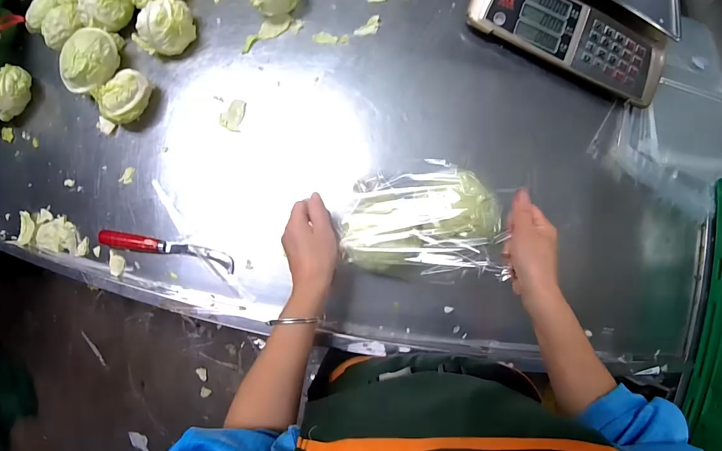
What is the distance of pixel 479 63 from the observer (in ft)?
1.812

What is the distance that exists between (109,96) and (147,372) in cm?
125.8

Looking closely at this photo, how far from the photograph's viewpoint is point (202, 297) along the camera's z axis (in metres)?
0.533

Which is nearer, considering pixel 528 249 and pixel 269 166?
pixel 528 249

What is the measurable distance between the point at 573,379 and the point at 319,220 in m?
0.322

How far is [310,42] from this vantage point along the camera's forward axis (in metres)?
0.556

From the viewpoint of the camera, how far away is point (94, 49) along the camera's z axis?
1.557ft

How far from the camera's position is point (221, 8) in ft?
1.848

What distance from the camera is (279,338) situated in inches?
15.26

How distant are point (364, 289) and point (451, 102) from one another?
0.980ft

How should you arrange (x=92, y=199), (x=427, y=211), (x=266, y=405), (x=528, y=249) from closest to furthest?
(x=266, y=405), (x=528, y=249), (x=427, y=211), (x=92, y=199)

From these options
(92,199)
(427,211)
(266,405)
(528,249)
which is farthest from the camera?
(92,199)

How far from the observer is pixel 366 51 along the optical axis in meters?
0.556

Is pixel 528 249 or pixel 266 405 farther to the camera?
pixel 528 249

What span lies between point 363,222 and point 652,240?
0.514 m

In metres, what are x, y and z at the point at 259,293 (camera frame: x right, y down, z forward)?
(-0.142, 0.095, 0.536)

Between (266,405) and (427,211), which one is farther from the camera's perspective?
(427,211)

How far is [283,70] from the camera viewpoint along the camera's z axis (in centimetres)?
55.3

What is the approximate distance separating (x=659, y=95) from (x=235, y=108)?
727 millimetres

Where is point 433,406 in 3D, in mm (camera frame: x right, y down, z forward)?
(55, 137, 271)

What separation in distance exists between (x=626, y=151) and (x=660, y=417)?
448 millimetres

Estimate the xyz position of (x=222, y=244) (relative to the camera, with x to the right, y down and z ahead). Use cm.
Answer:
(-19.8, 2.8, 53.9)

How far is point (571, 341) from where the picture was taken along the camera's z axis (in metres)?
0.330
